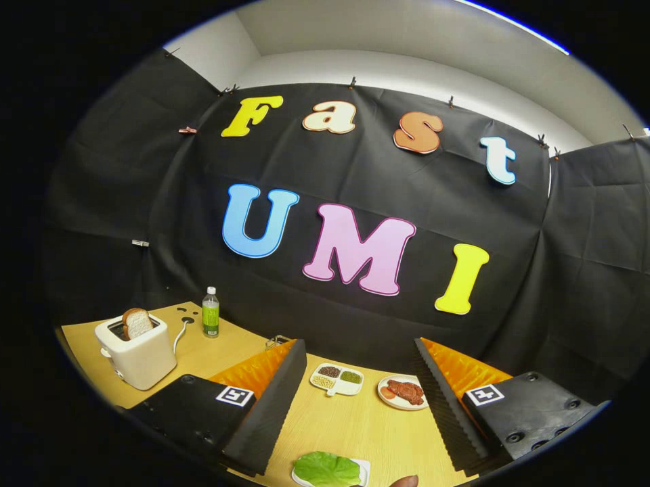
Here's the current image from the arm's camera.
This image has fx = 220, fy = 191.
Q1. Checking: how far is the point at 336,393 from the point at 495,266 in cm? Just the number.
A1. 75.7

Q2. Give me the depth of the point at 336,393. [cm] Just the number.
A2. 49.5

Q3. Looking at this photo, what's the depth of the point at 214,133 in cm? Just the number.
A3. 95.5

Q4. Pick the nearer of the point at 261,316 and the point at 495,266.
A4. point at 495,266

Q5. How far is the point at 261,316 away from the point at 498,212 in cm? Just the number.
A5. 105.5

